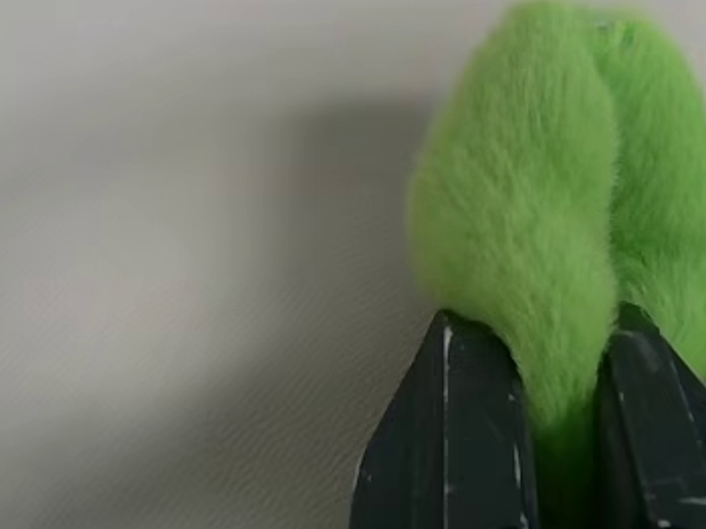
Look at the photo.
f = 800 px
Ranking the lime green tag at x=581, y=219 and the point at x=261, y=477 by depth, the farther comes out as the point at x=261, y=477.
From the lens, the point at x=5, y=366 is about 10.8 centimetres away.
Of the point at x=636, y=330 and the point at x=43, y=479, the one nearer the lens is the point at x=636, y=330.
The distance of the lime green tag at x=581, y=219 from the point at x=261, y=477 is about 5.3 centimetres.
From the point at x=43, y=479 to the point at x=563, y=303 it is 6.8 centimetres.
The picture puts the point at x=628, y=283 at a depth of 8.9 centimetres.
